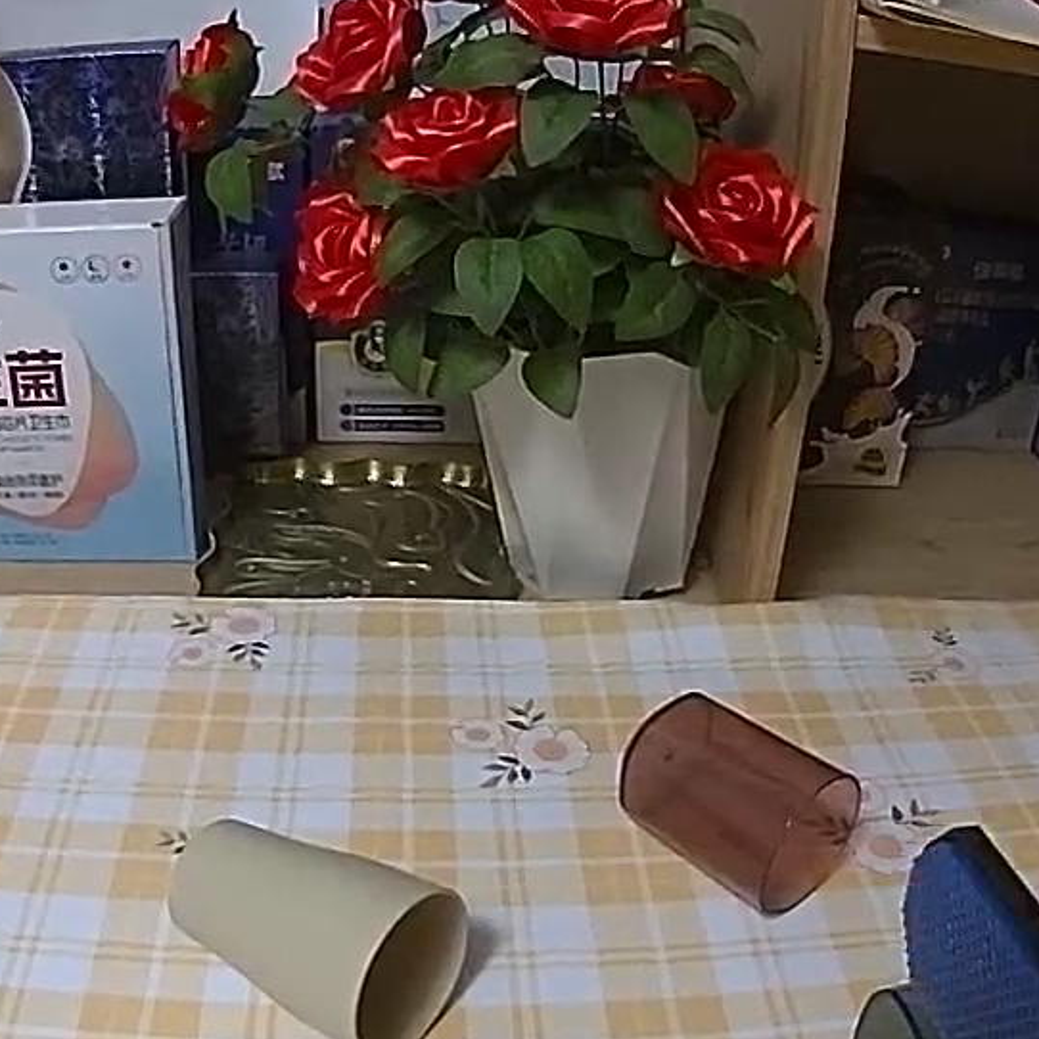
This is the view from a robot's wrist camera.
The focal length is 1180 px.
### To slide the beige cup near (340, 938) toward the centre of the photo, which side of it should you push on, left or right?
left

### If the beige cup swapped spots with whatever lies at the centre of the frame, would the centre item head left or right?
left

